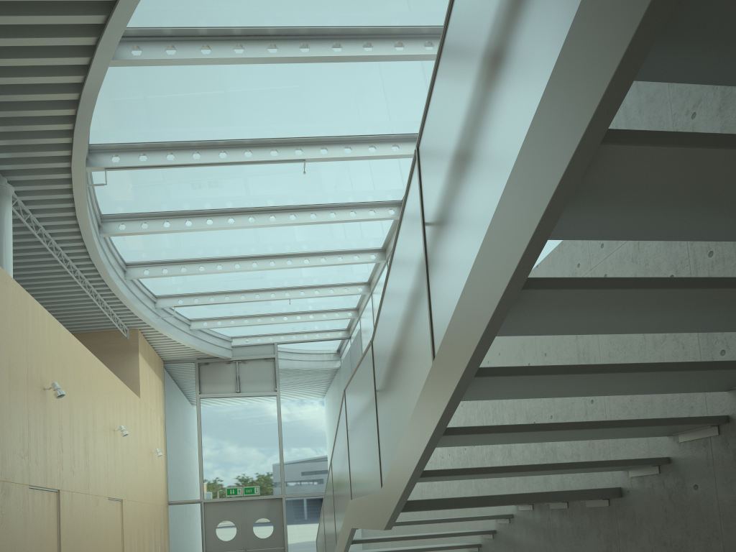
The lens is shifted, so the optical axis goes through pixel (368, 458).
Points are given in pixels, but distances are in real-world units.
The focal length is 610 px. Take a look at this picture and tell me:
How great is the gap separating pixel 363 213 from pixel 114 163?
3.61 m

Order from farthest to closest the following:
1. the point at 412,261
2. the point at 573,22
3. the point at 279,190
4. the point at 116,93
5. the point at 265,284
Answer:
the point at 265,284, the point at 279,190, the point at 116,93, the point at 412,261, the point at 573,22

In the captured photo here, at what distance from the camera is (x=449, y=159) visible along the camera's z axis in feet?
7.40

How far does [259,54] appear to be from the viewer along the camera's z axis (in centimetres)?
558

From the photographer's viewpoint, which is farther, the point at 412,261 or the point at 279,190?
the point at 279,190

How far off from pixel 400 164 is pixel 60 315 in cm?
671

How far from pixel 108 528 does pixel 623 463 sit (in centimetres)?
798

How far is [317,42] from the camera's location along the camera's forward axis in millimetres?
5684

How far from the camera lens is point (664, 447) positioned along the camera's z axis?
3526mm

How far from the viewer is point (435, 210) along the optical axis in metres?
2.47

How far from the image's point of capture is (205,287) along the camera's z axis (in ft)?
38.5

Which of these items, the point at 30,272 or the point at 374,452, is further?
the point at 30,272

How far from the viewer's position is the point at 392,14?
5.55 metres

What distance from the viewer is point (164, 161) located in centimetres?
708

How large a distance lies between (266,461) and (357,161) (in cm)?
873

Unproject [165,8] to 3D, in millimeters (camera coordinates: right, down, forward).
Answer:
(-1707, -3794, 5151)

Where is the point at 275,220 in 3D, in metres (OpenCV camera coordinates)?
(-1.36, -3.50, 8.97)

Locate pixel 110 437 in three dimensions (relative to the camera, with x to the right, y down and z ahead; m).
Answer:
(-4.07, -0.34, 9.65)

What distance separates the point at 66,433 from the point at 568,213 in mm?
7246

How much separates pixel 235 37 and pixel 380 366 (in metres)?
3.91

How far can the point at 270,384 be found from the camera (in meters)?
15.6

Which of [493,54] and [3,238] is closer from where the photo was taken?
[493,54]

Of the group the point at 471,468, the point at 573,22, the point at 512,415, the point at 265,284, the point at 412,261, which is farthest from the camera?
the point at 265,284
